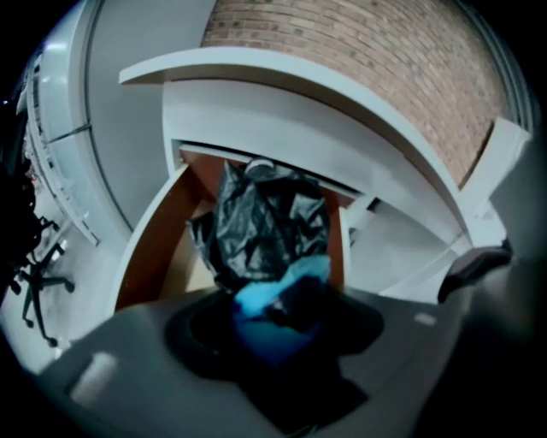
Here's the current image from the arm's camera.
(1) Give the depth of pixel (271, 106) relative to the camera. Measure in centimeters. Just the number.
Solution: 10.7
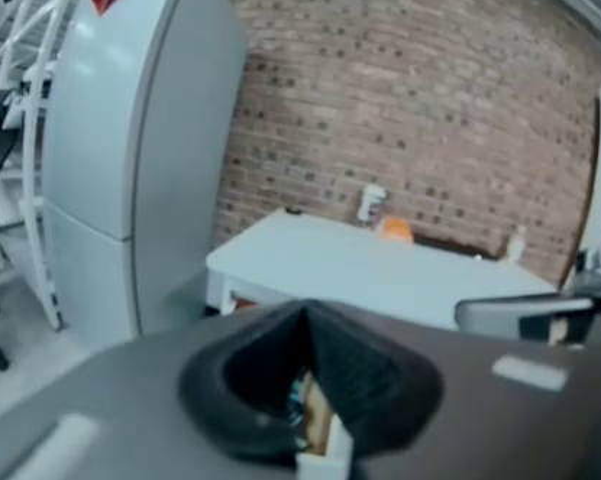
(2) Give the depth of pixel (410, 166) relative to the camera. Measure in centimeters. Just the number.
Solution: 84.3
